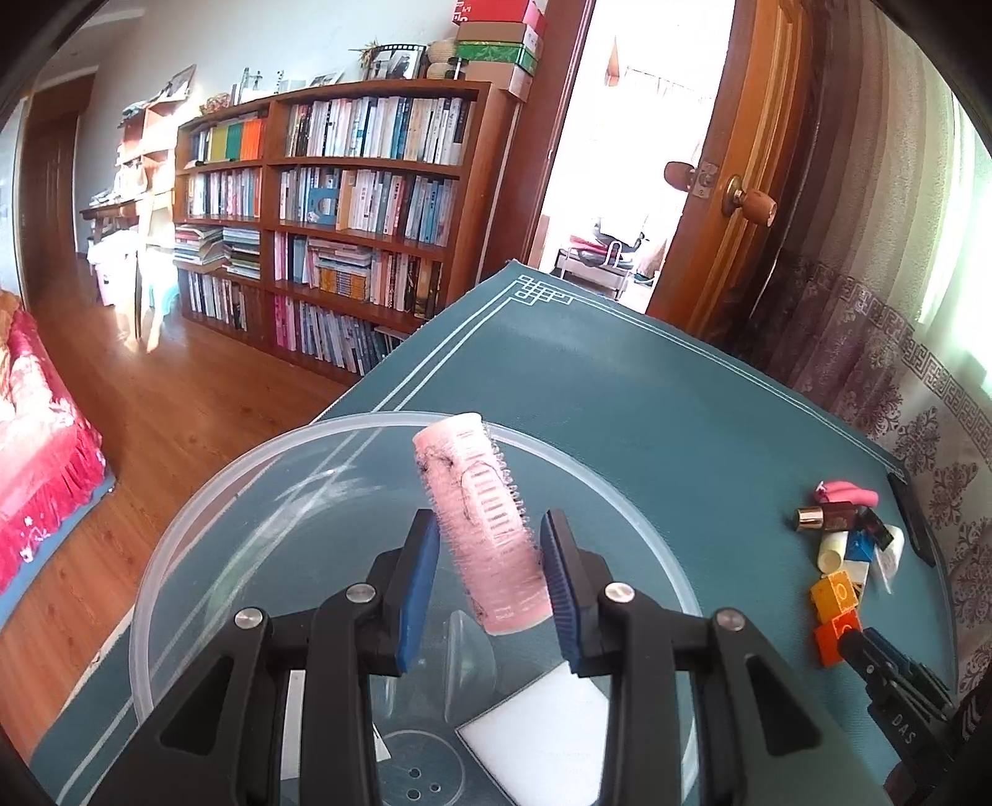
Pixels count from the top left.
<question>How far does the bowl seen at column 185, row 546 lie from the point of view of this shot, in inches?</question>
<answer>It's roughly 4.4in from the lens.</answer>
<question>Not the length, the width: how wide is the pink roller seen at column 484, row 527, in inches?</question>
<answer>Best guess: 1.0in.</answer>
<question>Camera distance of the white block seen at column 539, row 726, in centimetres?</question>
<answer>I'd estimate 9.5cm.</answer>
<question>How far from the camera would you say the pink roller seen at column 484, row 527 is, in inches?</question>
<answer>About 4.5in.</answer>
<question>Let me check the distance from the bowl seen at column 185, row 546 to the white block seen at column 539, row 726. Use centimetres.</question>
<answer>Best guess: 14.8cm.</answer>
